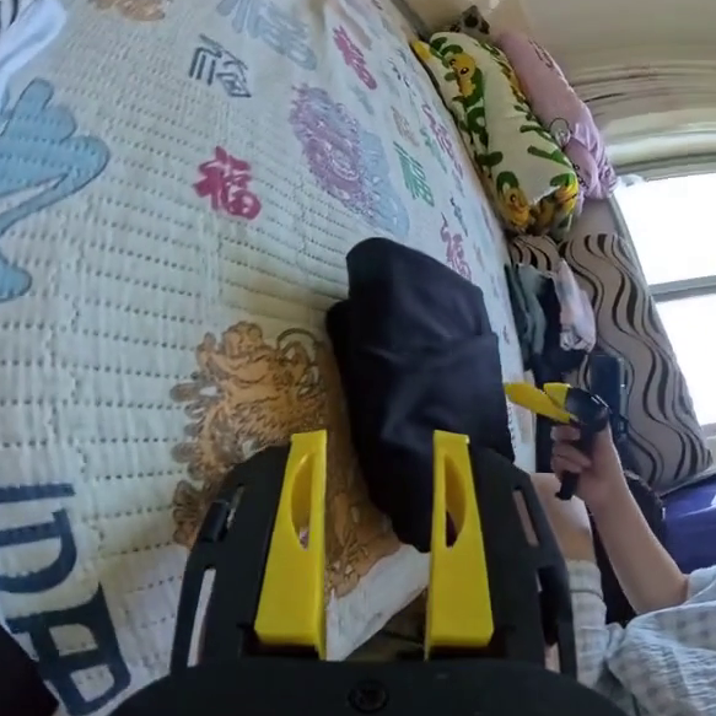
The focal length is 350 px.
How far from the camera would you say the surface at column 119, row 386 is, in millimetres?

Around 107 millimetres.

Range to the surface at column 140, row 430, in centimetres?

The depth is 10.9 centimetres.

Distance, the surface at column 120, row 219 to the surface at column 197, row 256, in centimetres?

Around 3.9 centimetres.

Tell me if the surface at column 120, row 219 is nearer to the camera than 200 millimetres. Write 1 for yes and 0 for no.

1

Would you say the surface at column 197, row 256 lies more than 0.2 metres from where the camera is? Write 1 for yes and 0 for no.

0

